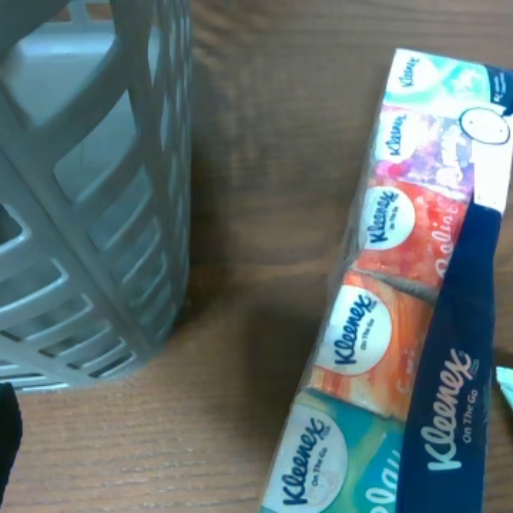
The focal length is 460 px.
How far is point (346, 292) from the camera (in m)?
0.19
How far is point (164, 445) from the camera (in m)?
0.22
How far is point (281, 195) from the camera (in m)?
0.29
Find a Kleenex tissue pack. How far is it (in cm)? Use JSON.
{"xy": [381, 453], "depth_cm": 16.2}
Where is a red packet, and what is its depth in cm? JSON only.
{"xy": [374, 334], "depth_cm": 18.0}
